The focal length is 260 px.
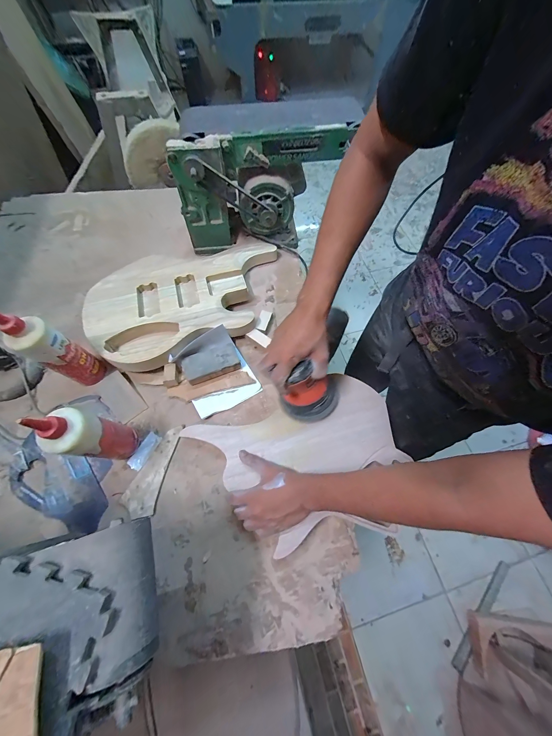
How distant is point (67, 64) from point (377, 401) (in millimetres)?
2831

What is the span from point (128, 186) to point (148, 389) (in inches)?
31.78

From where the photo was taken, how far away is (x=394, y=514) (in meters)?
0.303

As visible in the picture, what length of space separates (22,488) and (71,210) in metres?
0.786

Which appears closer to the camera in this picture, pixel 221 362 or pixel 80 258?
pixel 221 362

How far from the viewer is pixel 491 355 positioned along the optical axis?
273 mm

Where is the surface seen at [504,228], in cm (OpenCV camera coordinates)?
(19.3, -11.8, 21.7)

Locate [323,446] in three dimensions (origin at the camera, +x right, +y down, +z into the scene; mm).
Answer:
(91, 151, 492)

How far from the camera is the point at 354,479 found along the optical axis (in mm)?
365

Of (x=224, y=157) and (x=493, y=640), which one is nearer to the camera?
(x=224, y=157)

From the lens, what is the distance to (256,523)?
42.1cm

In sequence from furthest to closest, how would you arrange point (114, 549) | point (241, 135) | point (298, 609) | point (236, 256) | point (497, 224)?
1. point (236, 256)
2. point (241, 135)
3. point (298, 609)
4. point (114, 549)
5. point (497, 224)

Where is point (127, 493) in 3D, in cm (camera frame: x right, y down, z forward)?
(-28.5, 24.0, 49.0)

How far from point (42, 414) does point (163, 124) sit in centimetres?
84.3

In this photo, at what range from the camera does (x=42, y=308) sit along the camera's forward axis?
2.134ft

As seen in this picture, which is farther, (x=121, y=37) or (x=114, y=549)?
(x=121, y=37)

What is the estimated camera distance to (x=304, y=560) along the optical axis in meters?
0.452

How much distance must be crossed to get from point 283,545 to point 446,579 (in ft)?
3.334

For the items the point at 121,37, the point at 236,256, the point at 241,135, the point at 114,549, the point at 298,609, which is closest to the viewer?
the point at 114,549

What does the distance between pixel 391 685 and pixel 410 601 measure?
255 millimetres

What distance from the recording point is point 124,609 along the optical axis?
0.229 m

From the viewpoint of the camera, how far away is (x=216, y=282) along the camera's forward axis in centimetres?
65.6

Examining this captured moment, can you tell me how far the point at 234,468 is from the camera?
0.475 m
